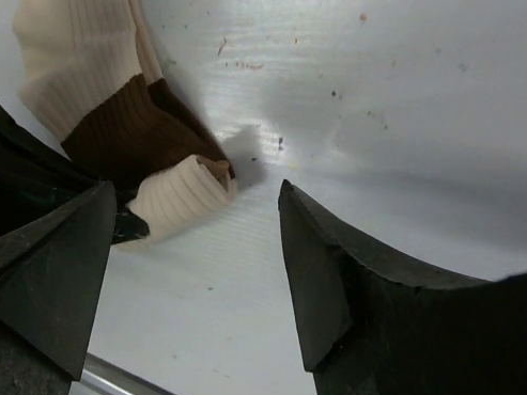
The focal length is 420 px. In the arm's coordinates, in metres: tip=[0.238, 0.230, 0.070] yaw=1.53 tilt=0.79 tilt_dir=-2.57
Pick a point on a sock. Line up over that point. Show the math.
Sock: pixel (87, 92)
Going straight down, the gripper lands at: (263, 155)
Error right in the picture ~ -0.100 m
Error up in the picture ~ 0.025 m
Picture right, in the arm's axes = (cos(yaw), sin(yaw)) = (cos(1.53), sin(1.53)) = (0.041, 0.999)
Picture up, in the arm's axes = (-sin(yaw), cos(yaw)) = (-0.999, 0.041)
Move = error right * picture right + error up * picture up = -0.100 * (0.041, 0.999) + 0.025 * (-0.999, 0.041) = (-0.029, -0.099) m
Goal = tip + move = (0.238, 0.230) + (-0.029, -0.099) = (0.209, 0.131) m
Distance to move = sqrt((-0.029)**2 + (-0.099)**2) = 0.103 m
Lined up before moving (within 0.02 m)? 0.103 >= 0.02, so no
